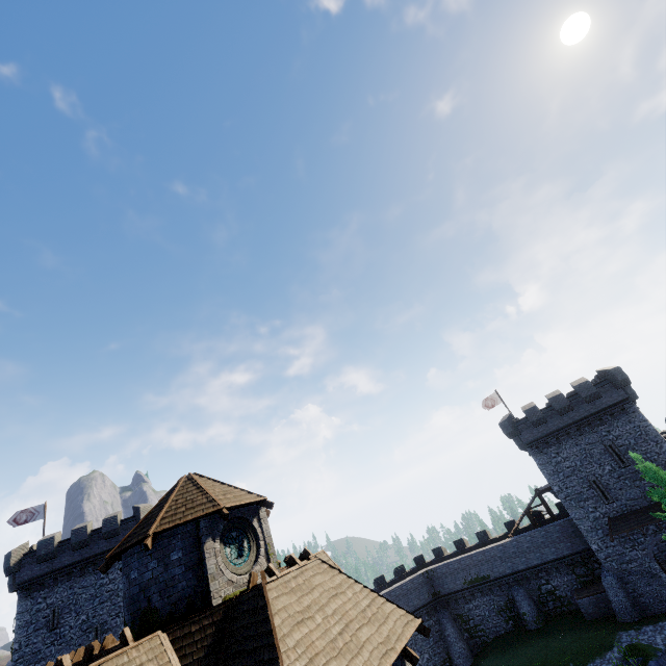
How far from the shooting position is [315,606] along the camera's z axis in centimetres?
1055

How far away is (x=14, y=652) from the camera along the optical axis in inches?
1057

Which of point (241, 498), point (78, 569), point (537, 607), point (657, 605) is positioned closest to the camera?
point (241, 498)

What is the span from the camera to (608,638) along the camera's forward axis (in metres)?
25.1

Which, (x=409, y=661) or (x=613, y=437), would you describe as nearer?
(x=409, y=661)

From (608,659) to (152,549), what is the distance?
3557cm

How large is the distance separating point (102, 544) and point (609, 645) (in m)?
43.6

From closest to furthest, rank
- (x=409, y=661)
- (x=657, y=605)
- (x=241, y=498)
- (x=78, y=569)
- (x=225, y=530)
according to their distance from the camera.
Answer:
(x=409, y=661) → (x=225, y=530) → (x=241, y=498) → (x=657, y=605) → (x=78, y=569)

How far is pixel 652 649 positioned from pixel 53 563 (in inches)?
1782

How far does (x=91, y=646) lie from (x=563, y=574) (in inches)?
1546

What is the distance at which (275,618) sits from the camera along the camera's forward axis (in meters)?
9.45

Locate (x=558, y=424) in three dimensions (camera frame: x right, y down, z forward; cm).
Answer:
(2169, 877, 3206)

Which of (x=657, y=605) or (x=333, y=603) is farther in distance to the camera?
(x=657, y=605)

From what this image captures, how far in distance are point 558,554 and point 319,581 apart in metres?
33.0

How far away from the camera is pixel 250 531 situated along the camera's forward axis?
13781mm

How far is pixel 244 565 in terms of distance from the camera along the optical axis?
12766mm

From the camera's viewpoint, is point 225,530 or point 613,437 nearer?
point 225,530

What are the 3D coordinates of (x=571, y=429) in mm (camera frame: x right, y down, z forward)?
(22816, 9196, 31812)

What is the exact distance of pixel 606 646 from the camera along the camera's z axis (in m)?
29.1

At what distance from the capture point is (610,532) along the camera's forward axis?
1111 inches

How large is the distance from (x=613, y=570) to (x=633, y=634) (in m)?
4.41

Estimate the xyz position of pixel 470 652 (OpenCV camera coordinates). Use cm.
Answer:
(1392, 3231, 3362)

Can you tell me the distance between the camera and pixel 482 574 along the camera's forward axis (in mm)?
35000
